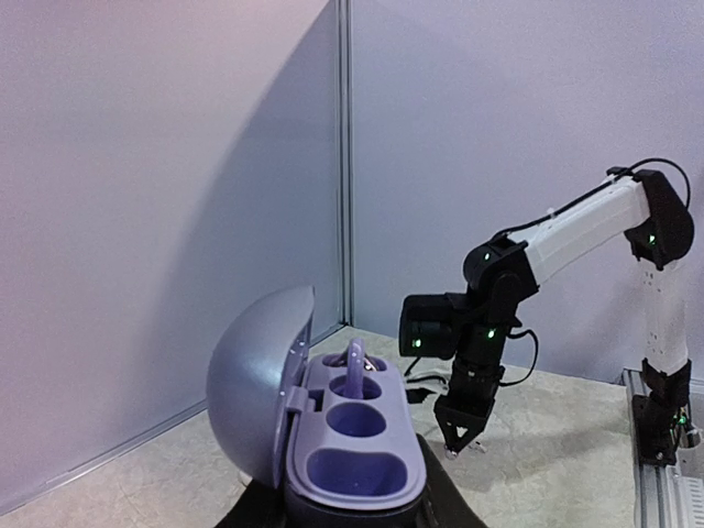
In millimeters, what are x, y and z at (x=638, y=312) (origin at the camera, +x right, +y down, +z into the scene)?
(619, 115, 631)

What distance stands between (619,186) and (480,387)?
0.290 meters

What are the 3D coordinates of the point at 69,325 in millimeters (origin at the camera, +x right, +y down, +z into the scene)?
(-402, 95, 432)

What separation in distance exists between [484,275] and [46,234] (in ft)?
1.803

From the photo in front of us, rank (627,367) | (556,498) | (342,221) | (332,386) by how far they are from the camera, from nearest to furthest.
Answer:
(332,386) < (556,498) < (627,367) < (342,221)

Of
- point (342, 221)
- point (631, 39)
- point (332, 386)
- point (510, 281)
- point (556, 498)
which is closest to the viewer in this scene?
point (332, 386)

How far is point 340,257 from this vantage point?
100.2 cm

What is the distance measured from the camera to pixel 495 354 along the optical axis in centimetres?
39.4

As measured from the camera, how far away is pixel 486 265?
367 millimetres

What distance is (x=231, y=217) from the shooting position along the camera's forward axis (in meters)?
0.674

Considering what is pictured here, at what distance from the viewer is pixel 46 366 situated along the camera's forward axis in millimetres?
400

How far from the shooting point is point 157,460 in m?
0.469

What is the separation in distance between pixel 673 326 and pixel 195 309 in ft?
2.517

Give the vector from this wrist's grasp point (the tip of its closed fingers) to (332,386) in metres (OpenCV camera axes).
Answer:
(-0.004, -0.022, -0.007)

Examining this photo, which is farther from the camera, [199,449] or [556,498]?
[199,449]

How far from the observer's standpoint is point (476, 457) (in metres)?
0.490

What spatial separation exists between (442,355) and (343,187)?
2.095 ft

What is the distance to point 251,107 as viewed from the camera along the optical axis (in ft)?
2.192

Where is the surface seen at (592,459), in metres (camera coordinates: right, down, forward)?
(0.376, 0.309, 0.438)

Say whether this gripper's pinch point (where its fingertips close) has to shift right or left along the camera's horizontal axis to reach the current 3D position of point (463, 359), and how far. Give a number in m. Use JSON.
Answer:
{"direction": "right", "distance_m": 0.132}

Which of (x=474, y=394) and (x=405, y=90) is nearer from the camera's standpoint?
(x=474, y=394)

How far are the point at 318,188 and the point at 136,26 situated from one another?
0.549 metres

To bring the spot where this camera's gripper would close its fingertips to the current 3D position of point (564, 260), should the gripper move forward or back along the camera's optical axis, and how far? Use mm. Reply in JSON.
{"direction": "forward", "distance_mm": 274}

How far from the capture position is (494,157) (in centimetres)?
74.8

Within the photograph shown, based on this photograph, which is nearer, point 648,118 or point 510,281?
point 510,281

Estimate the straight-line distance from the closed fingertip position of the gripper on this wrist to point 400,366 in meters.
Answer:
0.708

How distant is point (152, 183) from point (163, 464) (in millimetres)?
436
